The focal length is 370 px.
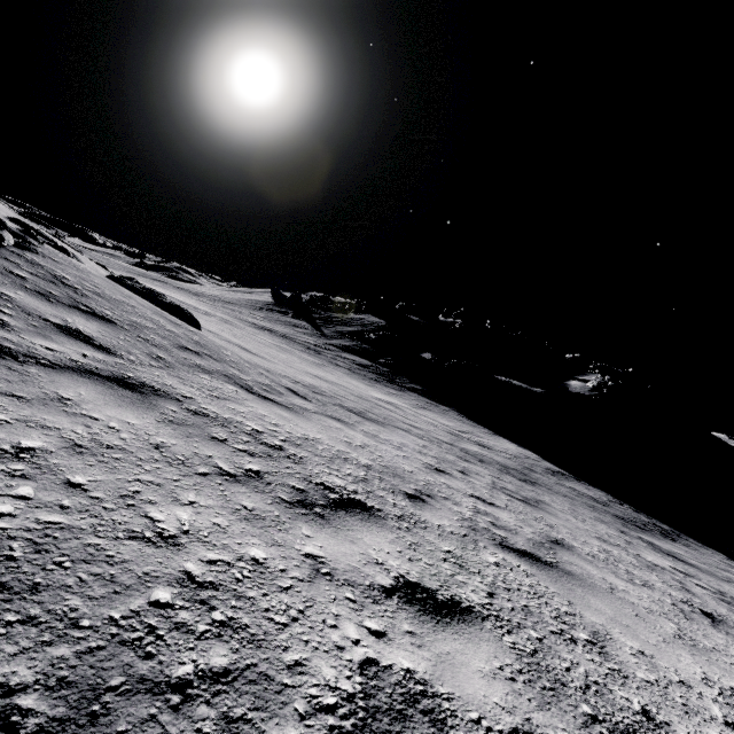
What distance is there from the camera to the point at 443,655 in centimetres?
178

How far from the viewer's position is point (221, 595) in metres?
1.49

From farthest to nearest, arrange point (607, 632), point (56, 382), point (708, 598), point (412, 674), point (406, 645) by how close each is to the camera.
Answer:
1. point (708, 598)
2. point (607, 632)
3. point (56, 382)
4. point (406, 645)
5. point (412, 674)

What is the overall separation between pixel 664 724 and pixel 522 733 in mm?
1248

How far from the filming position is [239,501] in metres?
2.26

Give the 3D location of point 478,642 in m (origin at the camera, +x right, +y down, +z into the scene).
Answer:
(0.61, 1.51, 2.01)

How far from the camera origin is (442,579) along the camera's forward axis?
8.39 ft

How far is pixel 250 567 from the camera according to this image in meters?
1.74

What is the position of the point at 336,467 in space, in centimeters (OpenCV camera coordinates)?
(-32, 107, 390)

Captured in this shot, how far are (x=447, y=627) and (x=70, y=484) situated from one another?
205 centimetres

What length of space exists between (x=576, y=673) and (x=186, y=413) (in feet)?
11.0

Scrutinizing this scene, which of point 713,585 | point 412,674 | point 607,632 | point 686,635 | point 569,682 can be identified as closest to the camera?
point 412,674

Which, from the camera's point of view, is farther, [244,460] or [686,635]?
[686,635]

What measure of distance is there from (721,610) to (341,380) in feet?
50.2

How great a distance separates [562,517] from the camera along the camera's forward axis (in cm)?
804

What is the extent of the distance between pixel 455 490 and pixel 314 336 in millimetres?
33186

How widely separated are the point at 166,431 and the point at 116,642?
1.79 metres

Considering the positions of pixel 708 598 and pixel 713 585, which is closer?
pixel 708 598

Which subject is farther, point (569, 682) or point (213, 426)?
point (213, 426)

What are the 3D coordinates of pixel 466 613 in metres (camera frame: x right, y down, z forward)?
(0.61, 1.52, 2.26)

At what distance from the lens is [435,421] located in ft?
66.0

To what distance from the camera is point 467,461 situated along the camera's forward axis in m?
10.4

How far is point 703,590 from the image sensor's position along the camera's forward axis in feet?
23.1
